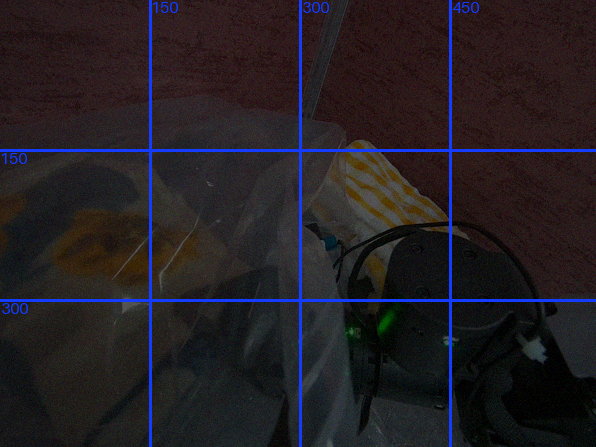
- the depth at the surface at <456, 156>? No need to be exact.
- Close to 53 centimetres.
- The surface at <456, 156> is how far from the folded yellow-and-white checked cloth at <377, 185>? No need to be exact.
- 27 centimetres
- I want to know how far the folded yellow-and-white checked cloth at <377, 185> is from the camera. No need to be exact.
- 39 centimetres from the camera.
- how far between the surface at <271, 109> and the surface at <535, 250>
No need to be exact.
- Approximately 69 centimetres.
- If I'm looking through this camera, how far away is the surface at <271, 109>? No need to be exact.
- Maybe 71 centimetres.
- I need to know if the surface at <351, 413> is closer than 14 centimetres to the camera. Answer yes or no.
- Yes.
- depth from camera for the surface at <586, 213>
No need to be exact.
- It's roughly 40 centimetres from the lens.
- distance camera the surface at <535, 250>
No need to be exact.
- Its depth is about 47 centimetres.
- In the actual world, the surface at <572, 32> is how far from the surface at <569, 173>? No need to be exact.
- Around 20 centimetres.
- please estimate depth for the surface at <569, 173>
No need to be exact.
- The surface at <569, 173> sits about 41 centimetres away.
